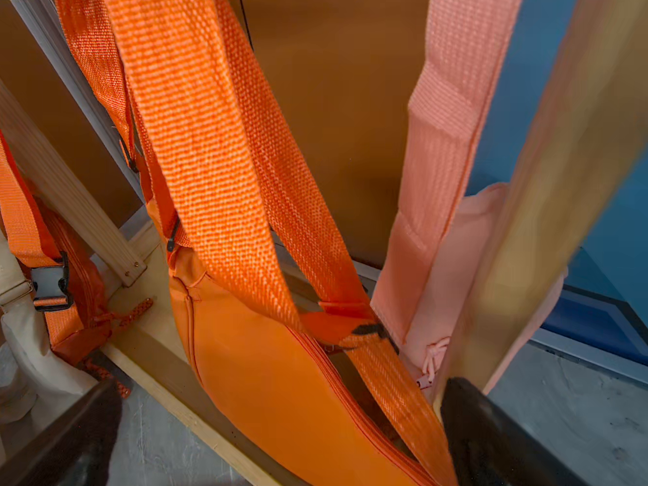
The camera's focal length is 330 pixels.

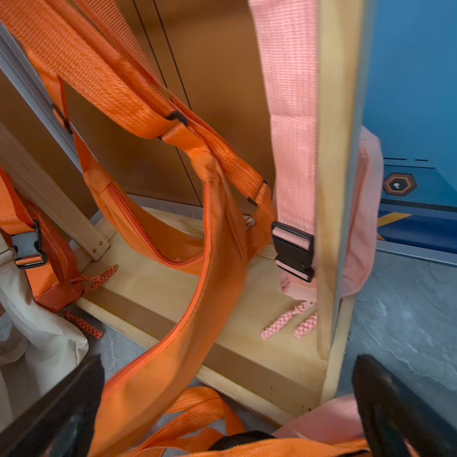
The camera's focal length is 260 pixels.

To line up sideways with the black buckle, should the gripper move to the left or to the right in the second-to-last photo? Left
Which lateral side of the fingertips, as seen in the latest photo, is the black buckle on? Left
